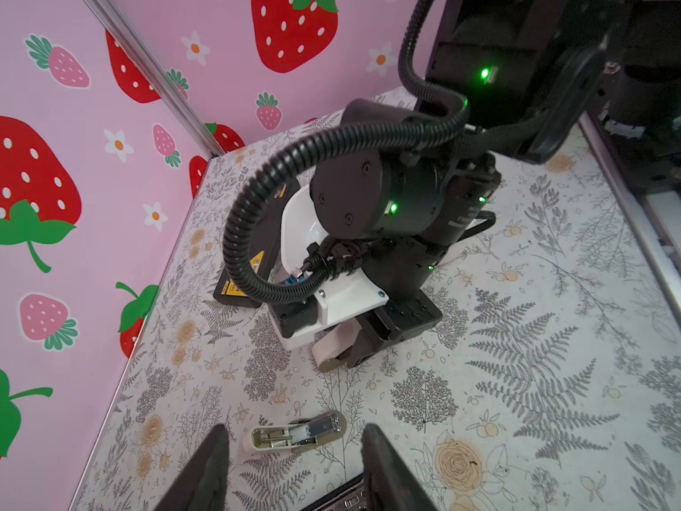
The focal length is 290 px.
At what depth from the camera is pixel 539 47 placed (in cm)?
16.6

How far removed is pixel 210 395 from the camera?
0.397 metres

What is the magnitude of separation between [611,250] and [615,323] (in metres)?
0.076

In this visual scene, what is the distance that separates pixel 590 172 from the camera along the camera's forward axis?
398 millimetres

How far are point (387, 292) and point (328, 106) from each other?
1.972ft

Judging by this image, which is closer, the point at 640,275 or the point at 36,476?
the point at 640,275

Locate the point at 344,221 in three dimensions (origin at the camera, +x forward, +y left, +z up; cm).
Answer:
(17.4, -0.1, 1.8)

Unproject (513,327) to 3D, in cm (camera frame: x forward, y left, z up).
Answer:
(33.1, -17.5, -7.1)

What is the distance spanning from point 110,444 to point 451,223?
569 mm

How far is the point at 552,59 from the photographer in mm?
171

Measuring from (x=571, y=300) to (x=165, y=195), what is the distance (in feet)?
2.434

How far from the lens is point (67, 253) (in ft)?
1.454

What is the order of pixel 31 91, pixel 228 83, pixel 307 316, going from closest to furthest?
pixel 307 316, pixel 31 91, pixel 228 83

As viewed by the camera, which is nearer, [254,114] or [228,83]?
[228,83]

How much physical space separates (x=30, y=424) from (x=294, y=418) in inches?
16.11

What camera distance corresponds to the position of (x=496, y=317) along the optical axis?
34.1cm

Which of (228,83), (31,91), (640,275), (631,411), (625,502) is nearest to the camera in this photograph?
(625,502)

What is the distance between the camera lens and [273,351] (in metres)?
0.402

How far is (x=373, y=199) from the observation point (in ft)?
0.517

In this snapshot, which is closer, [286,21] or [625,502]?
[625,502]

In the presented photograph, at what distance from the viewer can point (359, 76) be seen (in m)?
0.671

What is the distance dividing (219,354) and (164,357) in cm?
12.0

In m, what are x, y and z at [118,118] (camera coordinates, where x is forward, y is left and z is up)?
(0.569, 0.469, 0.271)
